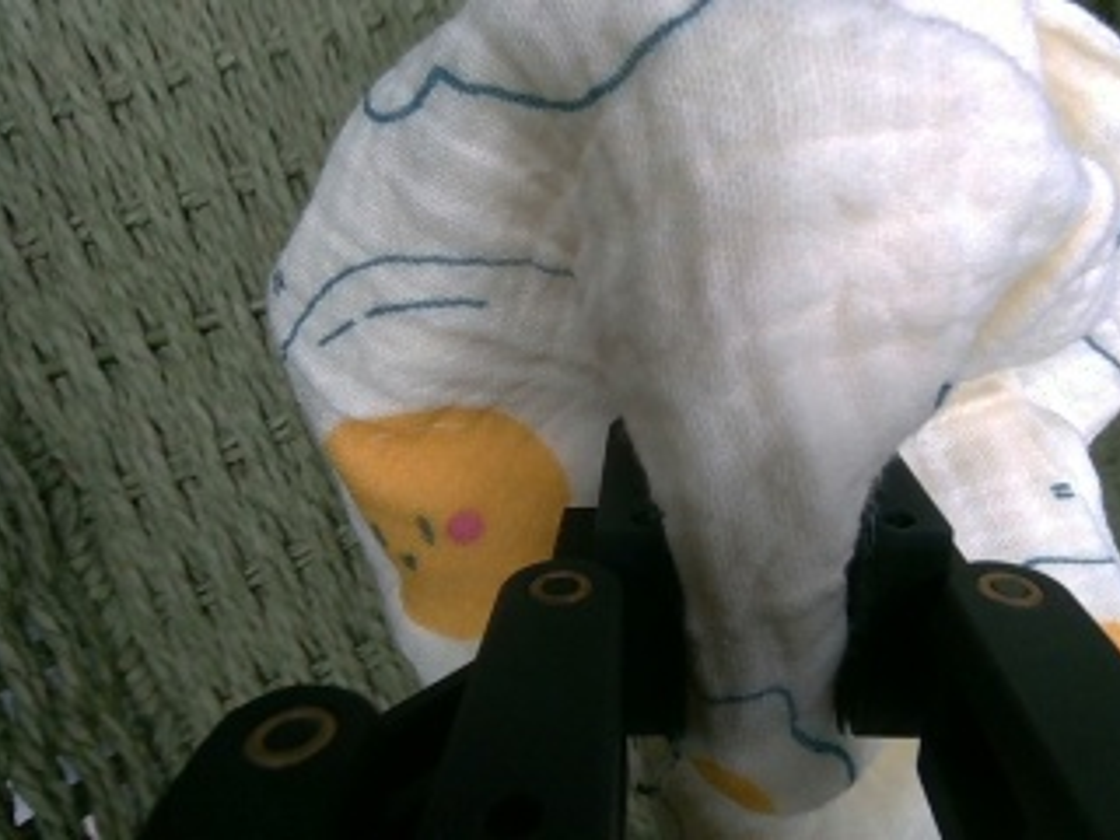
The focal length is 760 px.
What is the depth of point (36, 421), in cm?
15.3
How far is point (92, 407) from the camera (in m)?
0.154
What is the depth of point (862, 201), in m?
0.071
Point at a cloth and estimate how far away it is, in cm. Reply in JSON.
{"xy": [810, 232], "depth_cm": 7.1}
